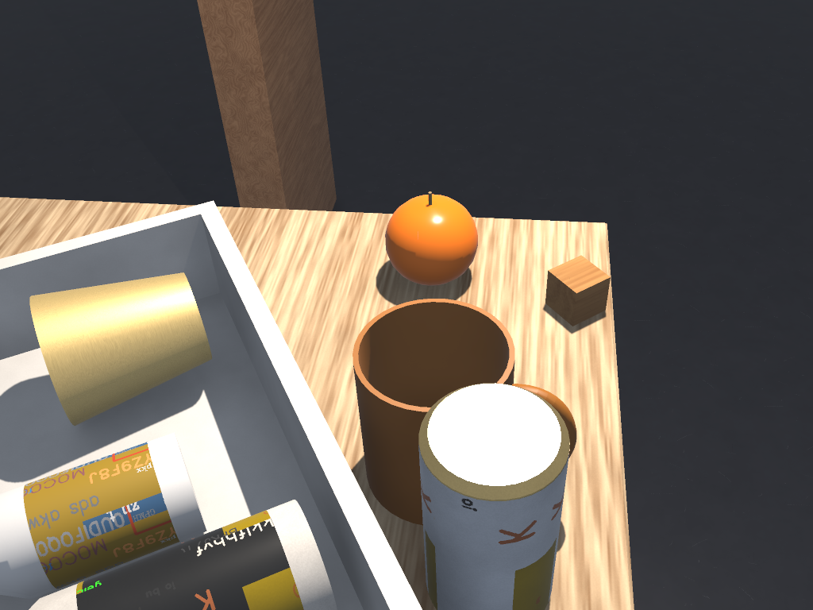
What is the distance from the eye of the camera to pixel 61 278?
57.2 centimetres

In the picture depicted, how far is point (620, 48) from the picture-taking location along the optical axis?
291.5 cm

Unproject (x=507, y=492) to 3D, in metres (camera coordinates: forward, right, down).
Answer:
(0.344, 0.041, 0.077)

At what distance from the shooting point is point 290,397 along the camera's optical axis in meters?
0.451

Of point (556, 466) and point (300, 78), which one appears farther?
point (300, 78)

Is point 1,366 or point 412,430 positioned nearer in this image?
point 412,430

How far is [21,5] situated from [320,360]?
351.7 centimetres

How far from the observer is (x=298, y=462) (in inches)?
19.69

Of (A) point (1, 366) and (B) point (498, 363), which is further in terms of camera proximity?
(A) point (1, 366)

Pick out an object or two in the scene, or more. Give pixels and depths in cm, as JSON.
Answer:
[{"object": "cup", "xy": [117, 340], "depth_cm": 50.1}, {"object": "cube", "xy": [577, 290], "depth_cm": 57.6}]

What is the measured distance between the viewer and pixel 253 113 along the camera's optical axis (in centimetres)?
166.4

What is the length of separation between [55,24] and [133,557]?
11.032ft

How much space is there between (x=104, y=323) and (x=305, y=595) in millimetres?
213

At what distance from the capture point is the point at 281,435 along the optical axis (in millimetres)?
526

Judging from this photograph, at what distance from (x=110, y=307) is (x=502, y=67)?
8.277ft

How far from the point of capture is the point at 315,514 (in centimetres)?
48.0

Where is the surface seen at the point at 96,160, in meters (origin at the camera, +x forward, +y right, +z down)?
(2.501, -0.923, -0.431)

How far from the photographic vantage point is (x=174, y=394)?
557 millimetres
